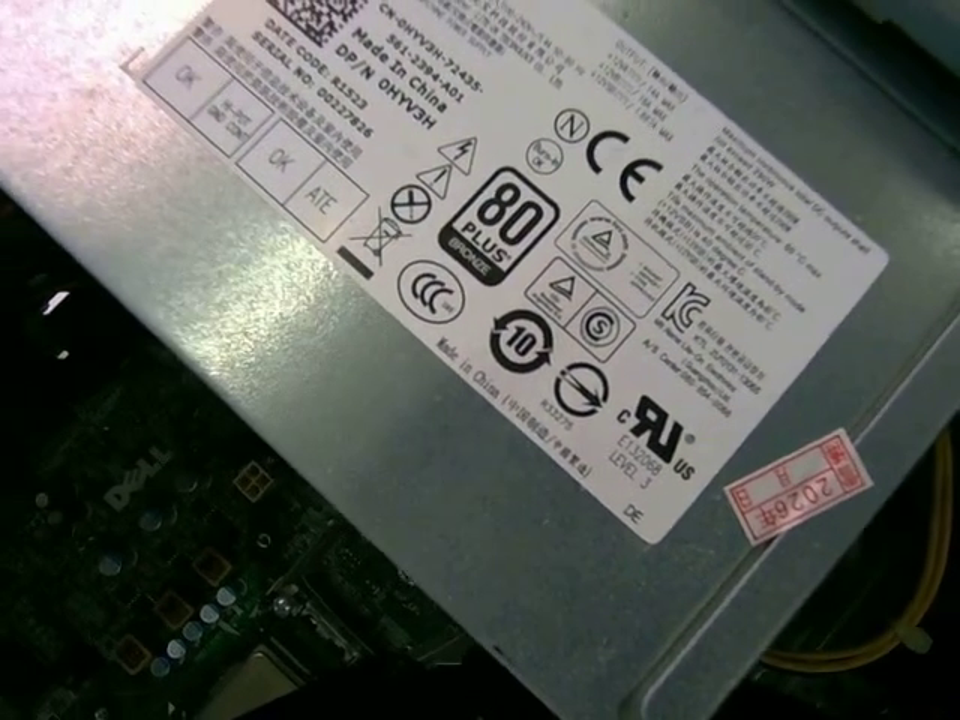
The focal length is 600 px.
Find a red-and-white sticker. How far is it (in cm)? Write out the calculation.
Position in the image: (825, 473)
Endpoints: (738, 517), (858, 456)
Apparent span = sqrt((858 - 738)^2 + (517 - 456)^2) = 135 px
True span ≈ 1.5 cm
Depth = focal length * true span / apparent span = 600 * 1.5 / 135 = 6.7 cm
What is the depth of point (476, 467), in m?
0.063
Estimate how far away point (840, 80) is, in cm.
6.9
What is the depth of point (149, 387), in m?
0.202
